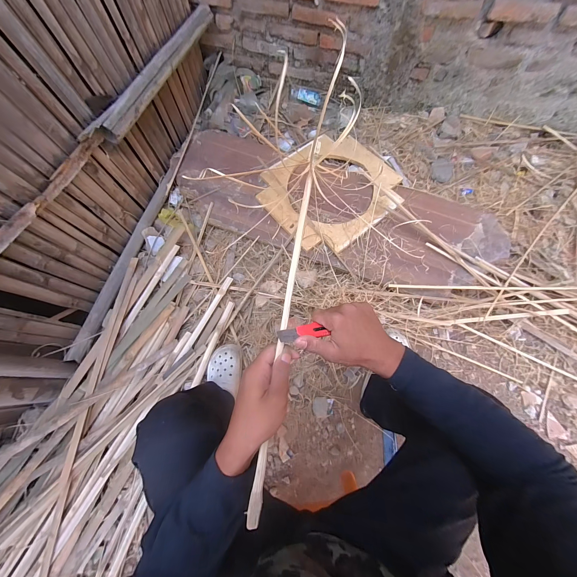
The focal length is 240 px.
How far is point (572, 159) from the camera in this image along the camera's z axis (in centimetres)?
101.9

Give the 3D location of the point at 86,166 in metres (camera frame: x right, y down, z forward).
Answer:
(-0.575, -0.346, 0.696)

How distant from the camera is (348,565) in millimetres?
355

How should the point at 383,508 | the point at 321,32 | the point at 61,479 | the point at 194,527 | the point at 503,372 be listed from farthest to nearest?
the point at 321,32 → the point at 503,372 → the point at 61,479 → the point at 383,508 → the point at 194,527

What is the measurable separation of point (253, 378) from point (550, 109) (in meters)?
1.587

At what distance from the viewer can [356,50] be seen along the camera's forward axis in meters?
0.963

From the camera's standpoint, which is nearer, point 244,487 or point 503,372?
point 244,487

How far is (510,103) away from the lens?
40.17 inches

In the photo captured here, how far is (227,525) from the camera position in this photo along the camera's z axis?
0.912 feet

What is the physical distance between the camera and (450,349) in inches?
31.37

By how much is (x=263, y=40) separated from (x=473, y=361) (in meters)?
1.487

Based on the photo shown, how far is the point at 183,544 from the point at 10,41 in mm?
933

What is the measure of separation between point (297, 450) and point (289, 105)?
138.7 cm

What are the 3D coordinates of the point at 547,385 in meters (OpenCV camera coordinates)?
(0.807, 0.301, 0.761)

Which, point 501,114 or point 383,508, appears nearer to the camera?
point 383,508

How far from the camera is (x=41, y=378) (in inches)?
26.21

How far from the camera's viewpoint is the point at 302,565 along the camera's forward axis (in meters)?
0.315

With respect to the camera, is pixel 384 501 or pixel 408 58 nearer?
pixel 384 501

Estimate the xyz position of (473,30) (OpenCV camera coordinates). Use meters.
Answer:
(0.661, -0.921, 0.875)

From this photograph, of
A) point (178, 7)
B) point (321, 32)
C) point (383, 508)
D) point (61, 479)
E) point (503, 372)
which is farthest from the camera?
point (321, 32)

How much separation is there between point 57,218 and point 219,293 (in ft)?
1.516

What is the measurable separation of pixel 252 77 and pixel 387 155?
71.3 cm

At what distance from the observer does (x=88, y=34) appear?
626 mm
